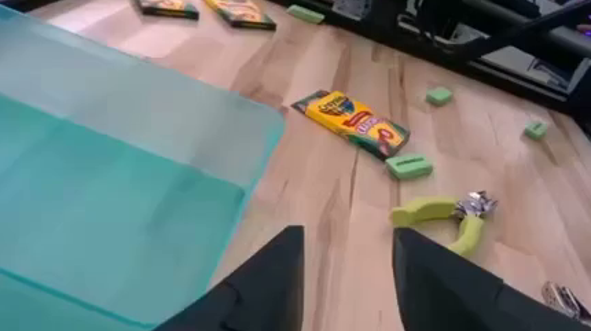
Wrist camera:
Prompt: If the camera were pointing due north, would the bright green block at column 535, row 129 be west or east of the pliers at column 429, row 208?
A) west
B) east
Response: B

Prompt: From the camera's viewpoint, would 'go left of the bright green block at column 535, row 129' be a good hint for finding the pliers at column 429, row 208?
A) yes
B) no
Response: A

Prompt: Using screen coordinates where y increases downward, is the dy needed to move a cursor from the pliers at column 429, row 208 to the bright green block at column 535, row 129 positive or negative?
A) positive
B) negative
Response: B

